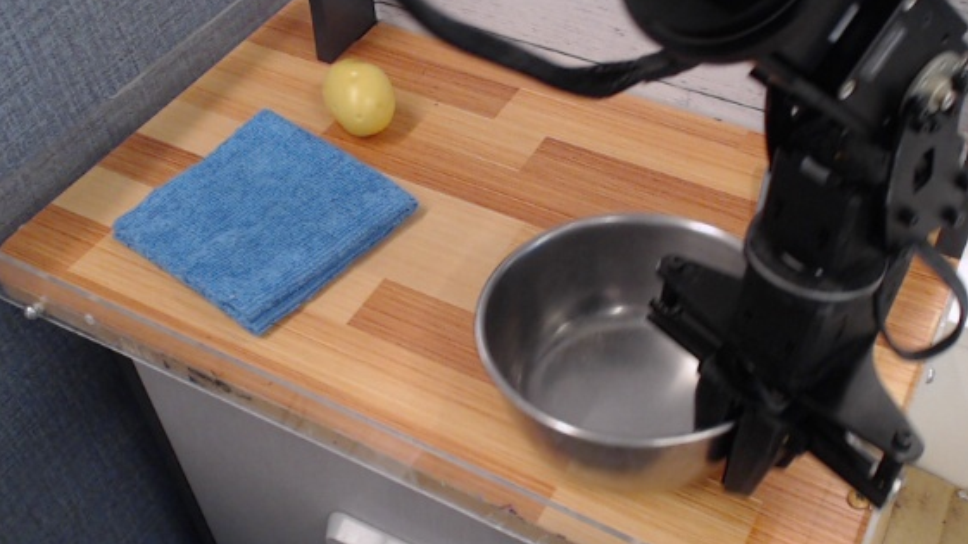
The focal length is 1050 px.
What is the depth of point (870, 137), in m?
0.25
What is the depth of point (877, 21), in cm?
22.2
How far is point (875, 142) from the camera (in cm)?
24.8
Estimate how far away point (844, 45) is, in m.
0.23
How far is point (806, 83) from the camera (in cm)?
23.1
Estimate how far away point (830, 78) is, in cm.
22.6
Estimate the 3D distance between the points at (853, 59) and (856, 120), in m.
0.02
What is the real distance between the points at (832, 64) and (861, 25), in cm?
1.0
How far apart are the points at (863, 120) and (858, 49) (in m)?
0.02
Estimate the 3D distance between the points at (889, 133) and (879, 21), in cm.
3.4
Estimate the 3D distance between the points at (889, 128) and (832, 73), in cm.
2.8
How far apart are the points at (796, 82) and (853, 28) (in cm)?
1.9
